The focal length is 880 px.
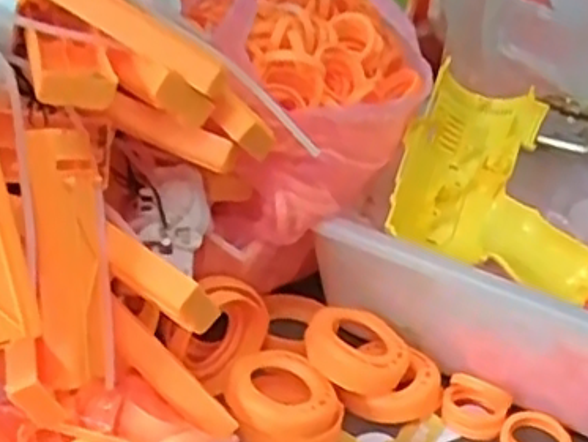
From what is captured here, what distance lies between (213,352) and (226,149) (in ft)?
0.439

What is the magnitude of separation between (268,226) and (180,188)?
5.6 cm

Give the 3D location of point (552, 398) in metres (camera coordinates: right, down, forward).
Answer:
(0.142, 0.097, 0.484)

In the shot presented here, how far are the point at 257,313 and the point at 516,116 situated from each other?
20.0 centimetres

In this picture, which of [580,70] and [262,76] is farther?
[580,70]

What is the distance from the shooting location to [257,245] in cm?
49.0

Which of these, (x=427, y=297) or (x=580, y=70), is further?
(x=580, y=70)

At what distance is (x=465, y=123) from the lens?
55.2 cm

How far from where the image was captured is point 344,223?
19.12 inches

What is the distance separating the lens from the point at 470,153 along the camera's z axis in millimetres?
545

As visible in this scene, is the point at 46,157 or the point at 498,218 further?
the point at 498,218

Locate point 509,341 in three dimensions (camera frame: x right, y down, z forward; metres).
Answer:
(0.114, 0.064, 0.465)

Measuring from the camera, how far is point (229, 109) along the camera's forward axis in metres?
0.422

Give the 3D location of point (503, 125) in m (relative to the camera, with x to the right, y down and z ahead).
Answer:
(0.130, -0.059, 0.545)

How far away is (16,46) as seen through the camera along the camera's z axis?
41.0 cm

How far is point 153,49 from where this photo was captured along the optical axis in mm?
391

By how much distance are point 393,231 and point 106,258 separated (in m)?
0.171

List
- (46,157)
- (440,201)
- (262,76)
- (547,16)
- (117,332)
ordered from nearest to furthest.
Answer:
(46,157) < (117,332) < (262,76) < (440,201) < (547,16)

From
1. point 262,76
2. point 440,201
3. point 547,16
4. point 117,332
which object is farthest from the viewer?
point 547,16

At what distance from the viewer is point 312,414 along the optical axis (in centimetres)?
43.7

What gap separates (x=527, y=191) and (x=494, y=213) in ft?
0.132

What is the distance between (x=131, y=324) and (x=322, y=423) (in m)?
0.109

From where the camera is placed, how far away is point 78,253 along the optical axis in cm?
37.8
